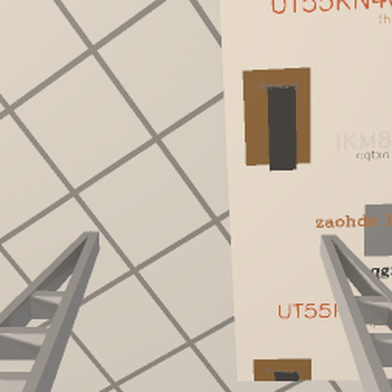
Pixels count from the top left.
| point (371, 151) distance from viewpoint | 25 cm |
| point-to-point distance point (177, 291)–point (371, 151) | 11 cm |
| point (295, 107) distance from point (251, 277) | 8 cm |
